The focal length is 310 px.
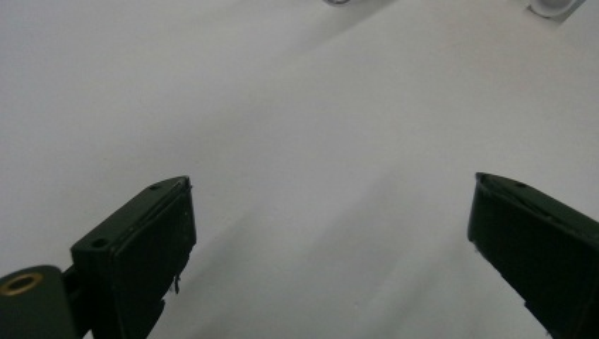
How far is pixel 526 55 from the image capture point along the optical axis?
0.189m

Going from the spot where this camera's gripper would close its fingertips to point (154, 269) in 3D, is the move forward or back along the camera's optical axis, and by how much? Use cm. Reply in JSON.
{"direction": "back", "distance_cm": 4.3}

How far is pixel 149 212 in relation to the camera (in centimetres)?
7.1

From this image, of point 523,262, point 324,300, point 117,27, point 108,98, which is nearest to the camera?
point 523,262

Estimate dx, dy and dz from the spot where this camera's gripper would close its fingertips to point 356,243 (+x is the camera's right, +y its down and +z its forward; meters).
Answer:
(0.013, 0.022, 0.008)

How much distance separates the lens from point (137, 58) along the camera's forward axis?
0.557 ft

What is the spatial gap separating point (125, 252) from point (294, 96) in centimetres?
11.8

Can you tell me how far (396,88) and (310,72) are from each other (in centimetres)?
4.8

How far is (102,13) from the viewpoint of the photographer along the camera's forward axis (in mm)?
189

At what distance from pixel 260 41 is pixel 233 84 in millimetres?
38

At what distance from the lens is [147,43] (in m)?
0.177

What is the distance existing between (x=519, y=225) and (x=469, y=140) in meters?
0.092

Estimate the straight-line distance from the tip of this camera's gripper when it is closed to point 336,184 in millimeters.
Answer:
22

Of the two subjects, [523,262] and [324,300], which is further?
[324,300]

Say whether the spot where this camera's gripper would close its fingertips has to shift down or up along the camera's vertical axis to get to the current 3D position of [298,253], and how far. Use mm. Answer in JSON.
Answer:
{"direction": "down", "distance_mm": 25}

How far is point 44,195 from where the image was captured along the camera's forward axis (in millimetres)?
125

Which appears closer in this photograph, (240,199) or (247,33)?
(240,199)

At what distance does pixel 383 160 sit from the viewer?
143 millimetres

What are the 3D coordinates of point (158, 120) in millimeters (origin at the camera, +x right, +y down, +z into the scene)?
(-68, -24, 148)

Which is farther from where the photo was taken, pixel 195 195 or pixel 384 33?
pixel 384 33

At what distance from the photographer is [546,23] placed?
20.9cm

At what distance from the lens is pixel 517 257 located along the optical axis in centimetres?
7.2

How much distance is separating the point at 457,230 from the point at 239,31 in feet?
0.527

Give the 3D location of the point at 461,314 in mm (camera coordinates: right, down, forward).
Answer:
(58, 52, 110)

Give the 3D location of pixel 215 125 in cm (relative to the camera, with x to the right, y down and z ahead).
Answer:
(-4.1, -2.2, 14.8)

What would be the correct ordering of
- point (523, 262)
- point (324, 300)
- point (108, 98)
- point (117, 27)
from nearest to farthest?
point (523, 262) < point (324, 300) < point (108, 98) < point (117, 27)

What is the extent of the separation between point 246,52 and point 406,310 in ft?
0.498
